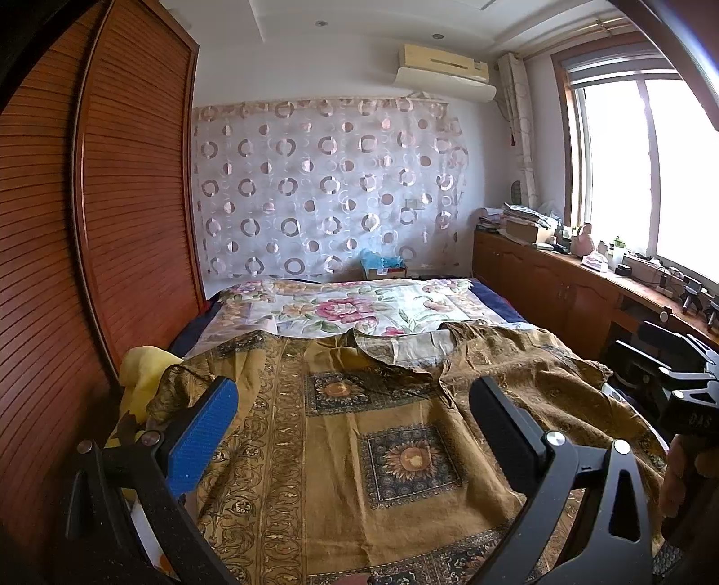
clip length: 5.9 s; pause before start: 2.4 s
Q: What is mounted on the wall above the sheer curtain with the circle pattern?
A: An air conditioner
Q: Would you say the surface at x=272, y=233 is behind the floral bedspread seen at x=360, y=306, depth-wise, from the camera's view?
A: yes
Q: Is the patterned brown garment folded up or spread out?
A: It is spread out flat.
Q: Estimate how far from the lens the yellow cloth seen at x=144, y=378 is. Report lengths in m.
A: 0.42
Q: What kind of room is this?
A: A bedroom
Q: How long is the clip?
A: 5.9 s
